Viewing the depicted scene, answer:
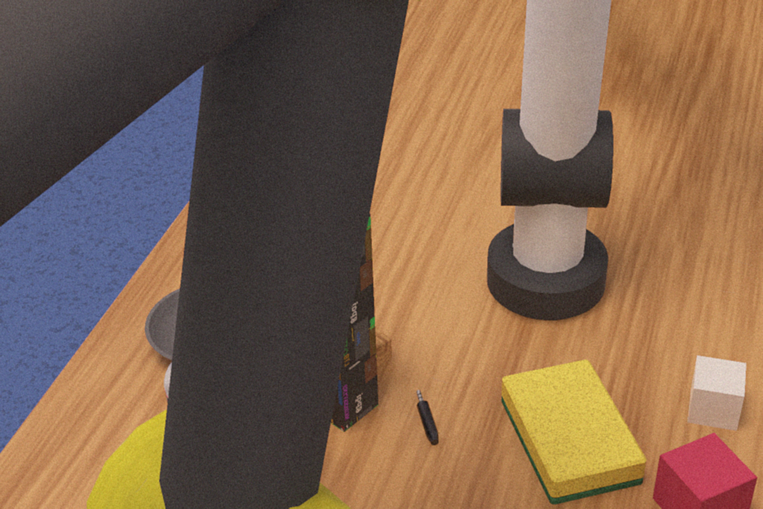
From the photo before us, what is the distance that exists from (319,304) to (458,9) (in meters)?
0.892

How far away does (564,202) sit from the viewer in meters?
0.885

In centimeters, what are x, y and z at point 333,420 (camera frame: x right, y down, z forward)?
(-3.4, 11.7, 85.5)

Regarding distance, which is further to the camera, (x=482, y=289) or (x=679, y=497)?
(x=482, y=289)

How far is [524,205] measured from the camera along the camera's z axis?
0.898 meters

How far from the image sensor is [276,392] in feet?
1.736

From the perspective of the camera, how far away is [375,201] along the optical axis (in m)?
1.069

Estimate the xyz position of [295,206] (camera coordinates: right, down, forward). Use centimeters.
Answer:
(-3.5, -1.9, 48.7)

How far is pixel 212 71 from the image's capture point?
18.95 inches

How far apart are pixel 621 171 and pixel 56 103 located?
0.787 meters

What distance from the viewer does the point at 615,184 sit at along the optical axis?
108.0 cm

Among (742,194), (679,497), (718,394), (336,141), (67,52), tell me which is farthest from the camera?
(742,194)

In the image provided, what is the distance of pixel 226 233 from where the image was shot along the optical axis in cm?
49.7

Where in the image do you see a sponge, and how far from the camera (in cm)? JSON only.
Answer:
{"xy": [572, 432], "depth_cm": 81.4}

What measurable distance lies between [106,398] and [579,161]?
15.04 inches

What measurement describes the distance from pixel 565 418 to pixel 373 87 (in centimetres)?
41.1

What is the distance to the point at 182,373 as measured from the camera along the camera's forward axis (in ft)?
1.778

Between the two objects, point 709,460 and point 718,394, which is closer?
point 709,460

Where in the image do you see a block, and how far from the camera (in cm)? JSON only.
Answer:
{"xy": [717, 393], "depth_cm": 82.9}
